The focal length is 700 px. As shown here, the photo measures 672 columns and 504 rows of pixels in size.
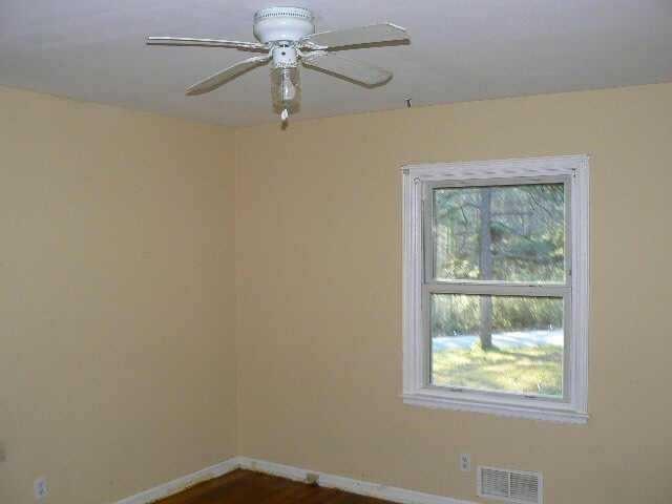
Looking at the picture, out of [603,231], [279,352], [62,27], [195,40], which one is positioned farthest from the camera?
[279,352]

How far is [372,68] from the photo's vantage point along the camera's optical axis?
2.58 meters

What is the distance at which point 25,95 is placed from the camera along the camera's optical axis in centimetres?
376

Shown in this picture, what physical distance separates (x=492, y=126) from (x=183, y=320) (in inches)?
93.5

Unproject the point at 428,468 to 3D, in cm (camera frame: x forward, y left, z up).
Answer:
(438, -58, -135)

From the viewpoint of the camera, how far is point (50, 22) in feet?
8.38

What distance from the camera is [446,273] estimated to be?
174 inches

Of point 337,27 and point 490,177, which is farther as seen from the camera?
point 490,177

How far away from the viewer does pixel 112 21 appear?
2.56 m

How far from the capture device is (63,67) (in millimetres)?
3264

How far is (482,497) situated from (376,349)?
110cm

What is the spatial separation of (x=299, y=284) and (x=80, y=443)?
67.5 inches

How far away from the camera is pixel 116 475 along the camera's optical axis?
429 centimetres

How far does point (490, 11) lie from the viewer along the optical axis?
2475 mm

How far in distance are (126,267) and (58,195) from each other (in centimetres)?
63

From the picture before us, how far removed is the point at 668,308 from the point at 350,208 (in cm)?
200

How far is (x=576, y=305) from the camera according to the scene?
3.94m

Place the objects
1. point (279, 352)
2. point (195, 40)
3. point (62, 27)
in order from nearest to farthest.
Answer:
point (195, 40) → point (62, 27) → point (279, 352)

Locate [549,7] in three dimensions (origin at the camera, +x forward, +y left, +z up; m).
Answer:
(2.45, -0.74, 0.85)

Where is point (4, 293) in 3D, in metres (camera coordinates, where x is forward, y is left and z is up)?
(3.68, 1.73, -0.22)

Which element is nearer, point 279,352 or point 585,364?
point 585,364

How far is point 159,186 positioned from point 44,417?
5.15 feet
